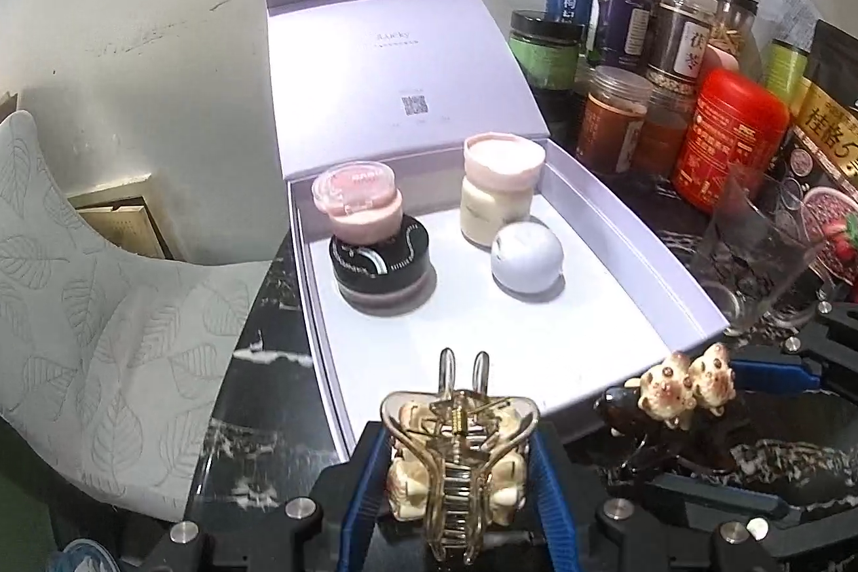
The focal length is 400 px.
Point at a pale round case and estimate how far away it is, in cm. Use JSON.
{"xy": [529, 261], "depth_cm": 25.9}
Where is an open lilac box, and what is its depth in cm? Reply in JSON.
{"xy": [611, 291], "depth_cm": 28.8}
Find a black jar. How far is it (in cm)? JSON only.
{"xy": [375, 245], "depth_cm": 25.6}
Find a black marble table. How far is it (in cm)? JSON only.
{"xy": [264, 428], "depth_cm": 21.2}
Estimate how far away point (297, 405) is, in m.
0.22
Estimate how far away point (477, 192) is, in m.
0.28
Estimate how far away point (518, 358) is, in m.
0.25
